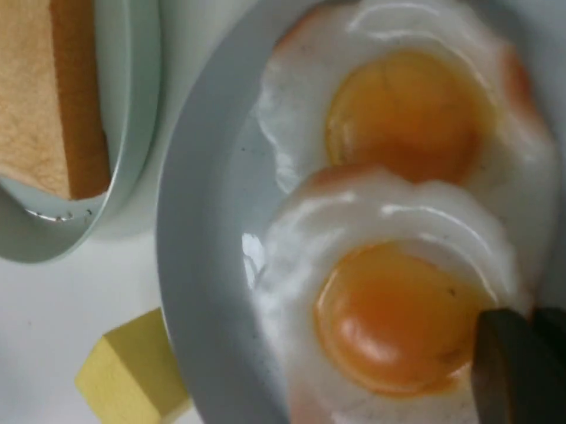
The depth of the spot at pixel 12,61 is 0.202 m.
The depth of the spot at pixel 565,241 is 0.123 m.
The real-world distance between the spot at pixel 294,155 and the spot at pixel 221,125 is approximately 0.031 m.
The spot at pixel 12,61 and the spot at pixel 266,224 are 0.114 m apart.
